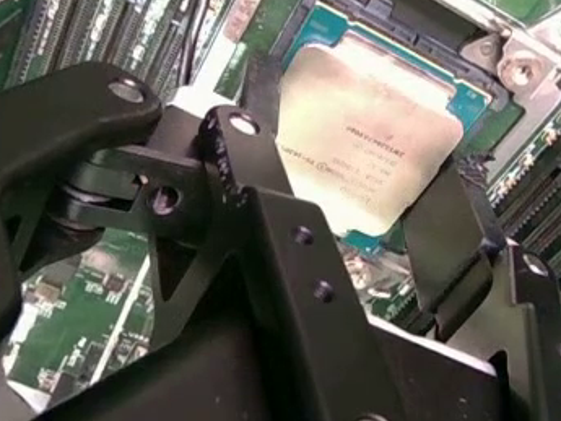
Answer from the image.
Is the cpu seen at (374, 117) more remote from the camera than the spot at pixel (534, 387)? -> Yes.
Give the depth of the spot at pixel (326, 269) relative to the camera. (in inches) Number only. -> 3.2
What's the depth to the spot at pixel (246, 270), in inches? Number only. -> 3.3
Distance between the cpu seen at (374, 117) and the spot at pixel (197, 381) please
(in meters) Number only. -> 0.087
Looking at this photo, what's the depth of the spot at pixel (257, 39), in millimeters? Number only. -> 140
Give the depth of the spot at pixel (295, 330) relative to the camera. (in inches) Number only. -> 2.8
